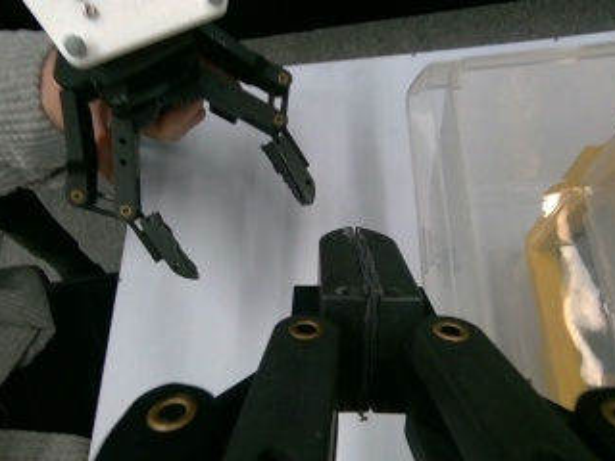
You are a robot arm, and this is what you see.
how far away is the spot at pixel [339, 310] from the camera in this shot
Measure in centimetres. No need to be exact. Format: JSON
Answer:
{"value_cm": 8}
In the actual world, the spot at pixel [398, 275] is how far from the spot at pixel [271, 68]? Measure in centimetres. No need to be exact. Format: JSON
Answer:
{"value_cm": 17}
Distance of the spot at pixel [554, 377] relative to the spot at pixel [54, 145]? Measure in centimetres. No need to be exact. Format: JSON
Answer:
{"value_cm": 35}
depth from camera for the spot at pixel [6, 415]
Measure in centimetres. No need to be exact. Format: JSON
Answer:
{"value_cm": 35}
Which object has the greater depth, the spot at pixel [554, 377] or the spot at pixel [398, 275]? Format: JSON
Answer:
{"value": "spot at pixel [554, 377]"}
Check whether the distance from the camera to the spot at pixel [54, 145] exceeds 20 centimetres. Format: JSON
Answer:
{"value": true}
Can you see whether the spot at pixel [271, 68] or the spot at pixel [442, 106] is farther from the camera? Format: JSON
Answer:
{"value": "spot at pixel [271, 68]"}
